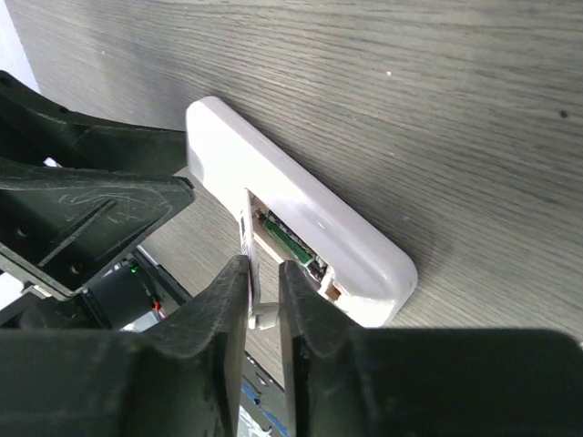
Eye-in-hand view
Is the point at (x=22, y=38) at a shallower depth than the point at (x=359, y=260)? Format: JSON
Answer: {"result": false}
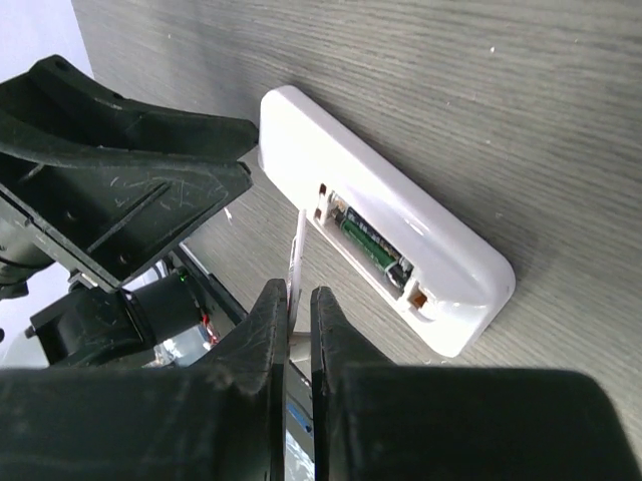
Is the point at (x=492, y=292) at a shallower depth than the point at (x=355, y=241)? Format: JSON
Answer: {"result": true}
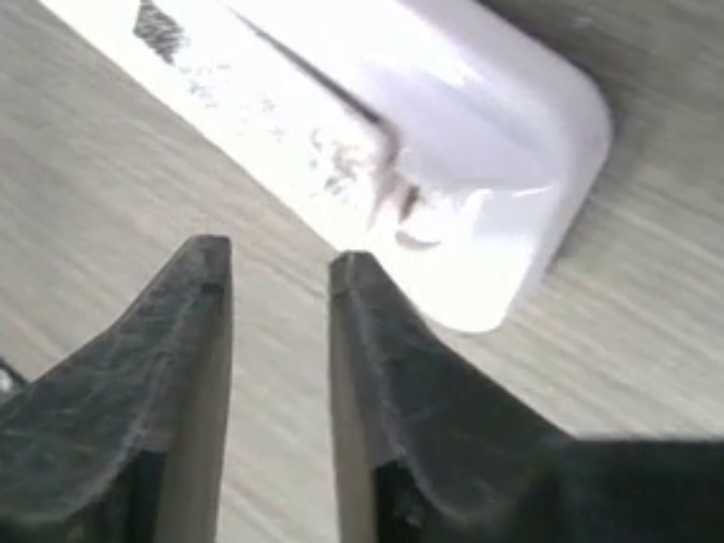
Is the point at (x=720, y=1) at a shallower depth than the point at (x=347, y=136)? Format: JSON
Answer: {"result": true}
